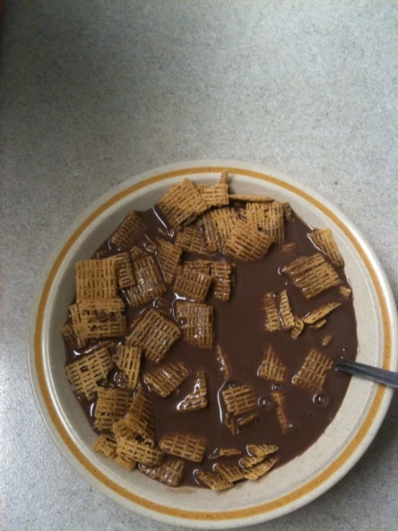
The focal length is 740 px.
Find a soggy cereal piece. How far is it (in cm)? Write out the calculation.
Pixel: (312, 274)
Opposite edges: (282, 268), (340, 281)
Apparent size = √((340 − 282)² + (281 − 268)²) = 59 px
Real size ≈ 2.9 cm
Depth = focal length × real size / apparent size = 740 × 2.9 / 59 = 36.4 cm
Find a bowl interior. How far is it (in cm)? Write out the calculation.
Pixel: (278, 476)
Opposite edges: (45, 312), (370, 402)
Apparent size = √((370 − 45)² + (402 − 312)²) = 337 px
Real size ≈ 15.8 cm
Depth = focal length × real size / apparent size = 740 × 15.8 / 337 = 34.7 cm
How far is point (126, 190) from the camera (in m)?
0.362
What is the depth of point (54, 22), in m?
0.442
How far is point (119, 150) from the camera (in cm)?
41.9
